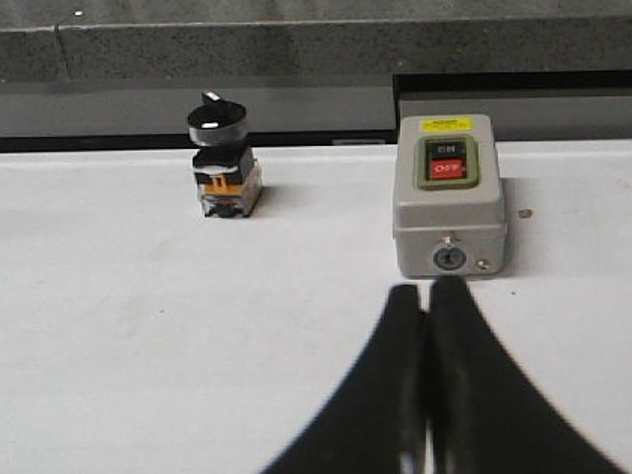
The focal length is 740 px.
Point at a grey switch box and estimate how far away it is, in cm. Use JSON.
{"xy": [447, 190], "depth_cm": 38.6}
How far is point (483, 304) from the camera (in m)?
0.381
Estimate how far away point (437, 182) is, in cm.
38.8
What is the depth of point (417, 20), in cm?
48.8
